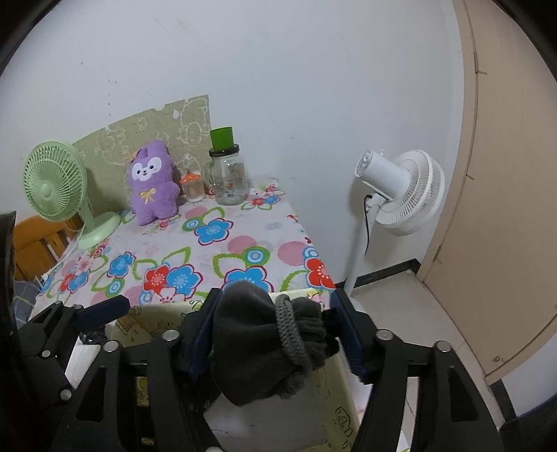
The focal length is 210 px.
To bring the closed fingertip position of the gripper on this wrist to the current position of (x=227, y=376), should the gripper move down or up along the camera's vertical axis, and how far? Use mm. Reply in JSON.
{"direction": "down", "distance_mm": 23}

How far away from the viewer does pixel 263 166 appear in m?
0.62

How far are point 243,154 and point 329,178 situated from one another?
29.8cm

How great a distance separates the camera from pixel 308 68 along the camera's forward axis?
464 mm

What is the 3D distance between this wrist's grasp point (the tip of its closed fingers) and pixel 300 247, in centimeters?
25.0

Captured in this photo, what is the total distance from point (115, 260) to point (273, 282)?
35.6 cm

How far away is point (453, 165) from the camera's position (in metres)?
0.76

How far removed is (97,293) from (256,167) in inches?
21.11

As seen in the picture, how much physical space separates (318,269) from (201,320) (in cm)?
26.5

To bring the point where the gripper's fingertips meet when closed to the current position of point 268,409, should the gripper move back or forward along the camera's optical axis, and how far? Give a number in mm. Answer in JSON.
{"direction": "forward", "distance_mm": 34}

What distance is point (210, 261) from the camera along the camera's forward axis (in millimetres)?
359

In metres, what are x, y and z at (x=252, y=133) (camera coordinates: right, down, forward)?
(-0.068, -0.297, 0.556)

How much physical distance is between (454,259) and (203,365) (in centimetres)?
121.0

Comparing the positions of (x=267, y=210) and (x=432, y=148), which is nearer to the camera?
(x=267, y=210)

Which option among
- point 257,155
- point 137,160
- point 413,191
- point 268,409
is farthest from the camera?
point 257,155

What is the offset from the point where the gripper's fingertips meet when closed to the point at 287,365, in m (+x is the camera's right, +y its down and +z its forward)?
(0.003, 0.016, -0.052)

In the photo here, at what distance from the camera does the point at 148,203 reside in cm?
45.7

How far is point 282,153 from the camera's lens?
1.999 feet

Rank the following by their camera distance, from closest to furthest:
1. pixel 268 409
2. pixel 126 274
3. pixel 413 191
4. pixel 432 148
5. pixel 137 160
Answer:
pixel 268 409 → pixel 126 274 → pixel 137 160 → pixel 413 191 → pixel 432 148

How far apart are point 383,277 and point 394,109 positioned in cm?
94.1

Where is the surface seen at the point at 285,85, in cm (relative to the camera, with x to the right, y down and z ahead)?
(2.5, -42.6, 48.7)

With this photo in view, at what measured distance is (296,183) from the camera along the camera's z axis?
678mm

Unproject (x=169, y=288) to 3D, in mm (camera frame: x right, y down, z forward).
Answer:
(-175, 82, 314)

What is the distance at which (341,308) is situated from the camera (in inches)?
3.73

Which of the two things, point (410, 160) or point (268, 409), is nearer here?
point (268, 409)

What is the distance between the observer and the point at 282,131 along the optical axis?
1.865 feet

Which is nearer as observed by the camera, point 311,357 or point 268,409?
point 311,357
